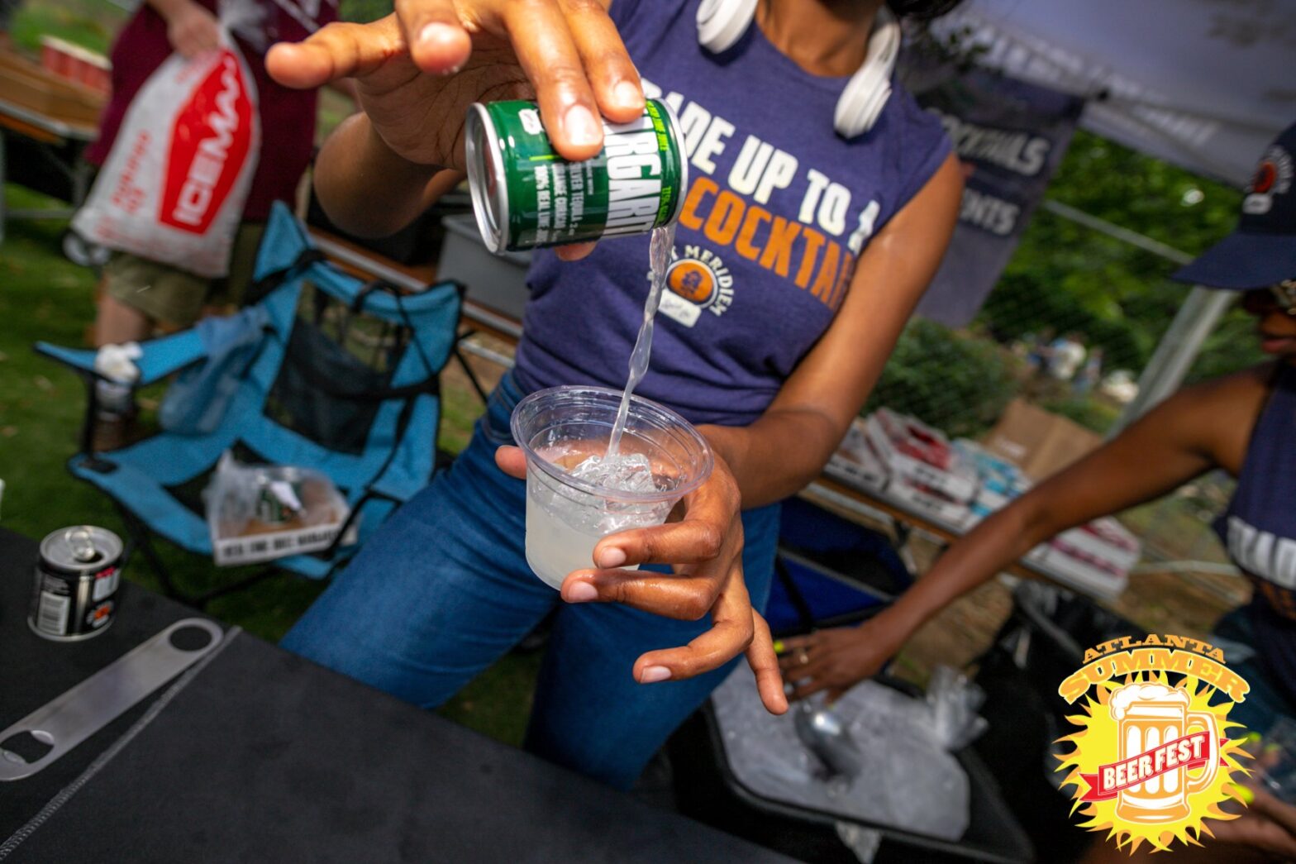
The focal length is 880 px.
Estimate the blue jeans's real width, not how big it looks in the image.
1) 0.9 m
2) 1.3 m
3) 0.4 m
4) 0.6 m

3

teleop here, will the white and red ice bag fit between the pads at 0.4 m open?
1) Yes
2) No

1

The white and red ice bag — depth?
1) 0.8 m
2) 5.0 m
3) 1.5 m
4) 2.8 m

3

